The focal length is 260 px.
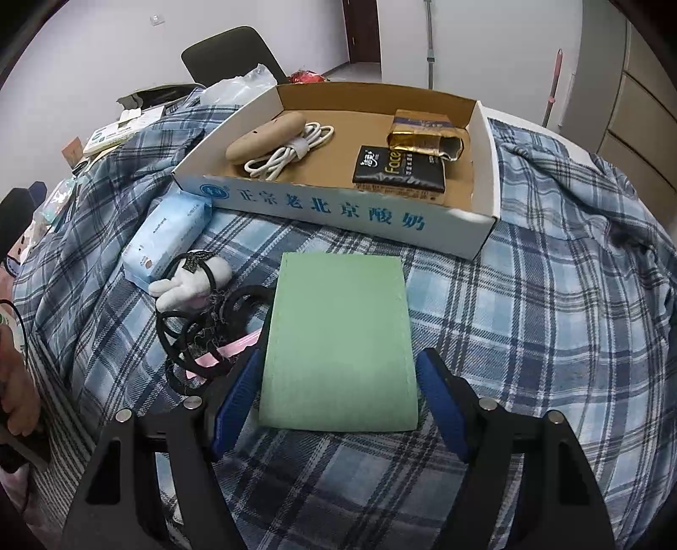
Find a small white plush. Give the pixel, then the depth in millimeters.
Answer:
(191,281), 136 millimeters

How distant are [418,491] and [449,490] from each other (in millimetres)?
16

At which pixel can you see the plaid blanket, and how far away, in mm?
[529,305], 128 mm

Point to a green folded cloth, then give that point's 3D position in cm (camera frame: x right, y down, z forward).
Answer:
[341,339], at (0.2, 2.6, 12.0)

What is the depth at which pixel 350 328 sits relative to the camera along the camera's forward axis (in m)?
0.124

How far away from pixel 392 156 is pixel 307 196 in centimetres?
7.4

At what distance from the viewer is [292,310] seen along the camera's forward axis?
130 mm

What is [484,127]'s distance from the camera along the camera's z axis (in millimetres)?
162

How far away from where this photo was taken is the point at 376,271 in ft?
0.467

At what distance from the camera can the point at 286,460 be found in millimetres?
102

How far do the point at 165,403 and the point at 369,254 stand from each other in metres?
0.157

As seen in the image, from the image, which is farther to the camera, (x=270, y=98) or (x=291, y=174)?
(x=270, y=98)

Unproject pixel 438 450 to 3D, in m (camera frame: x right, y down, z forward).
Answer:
(0.048, 0.079, 0.097)

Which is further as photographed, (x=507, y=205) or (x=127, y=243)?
(x=127, y=243)

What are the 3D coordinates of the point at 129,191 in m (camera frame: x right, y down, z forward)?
(-0.246, -0.108, 0.220)

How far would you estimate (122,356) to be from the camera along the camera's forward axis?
0.137 m

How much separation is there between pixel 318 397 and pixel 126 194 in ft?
1.003

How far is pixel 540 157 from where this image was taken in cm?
18.4

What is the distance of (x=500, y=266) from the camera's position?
144mm

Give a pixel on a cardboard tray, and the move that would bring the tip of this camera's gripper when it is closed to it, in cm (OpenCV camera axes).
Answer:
(339, 212), offset (0.0, -7.8, 2.2)

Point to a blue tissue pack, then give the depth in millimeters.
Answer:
[169, 237], 159 millimeters
